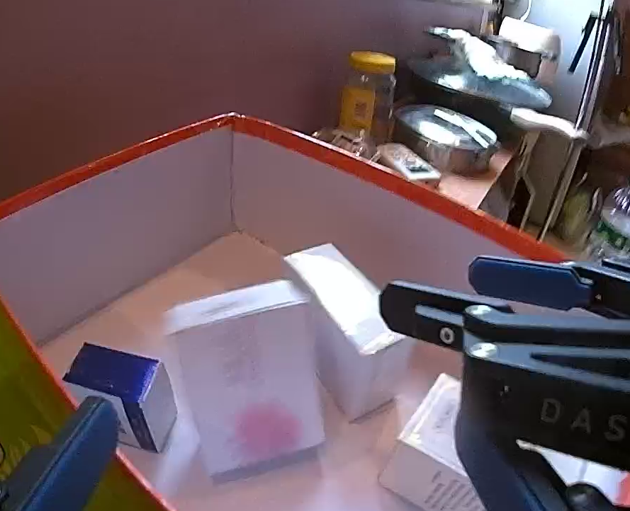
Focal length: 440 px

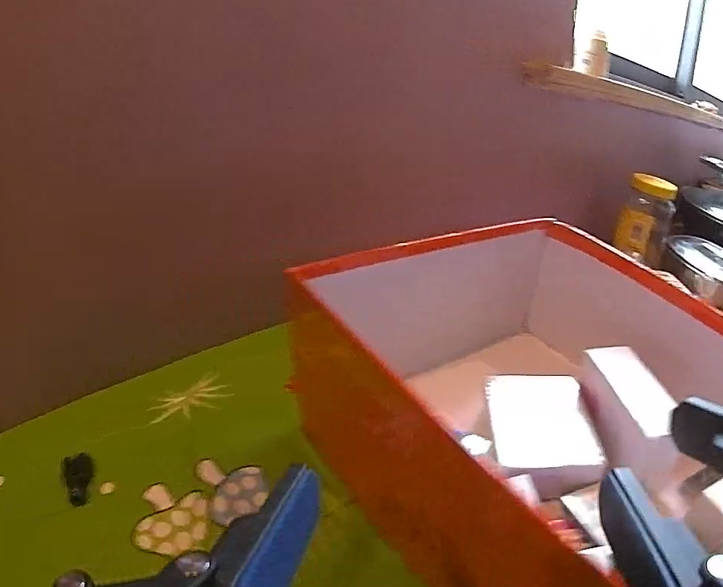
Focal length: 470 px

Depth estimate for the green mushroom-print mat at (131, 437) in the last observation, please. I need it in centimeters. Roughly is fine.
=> About 31 cm from the camera.
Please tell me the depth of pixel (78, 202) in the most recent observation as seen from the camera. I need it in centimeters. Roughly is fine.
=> Looks like 29 cm.
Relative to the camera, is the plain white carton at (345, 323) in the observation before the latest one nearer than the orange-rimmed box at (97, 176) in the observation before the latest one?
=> yep
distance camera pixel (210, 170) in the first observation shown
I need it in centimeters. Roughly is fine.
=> Looks like 36 cm.
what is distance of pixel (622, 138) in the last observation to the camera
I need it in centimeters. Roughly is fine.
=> 64 cm, roughly.
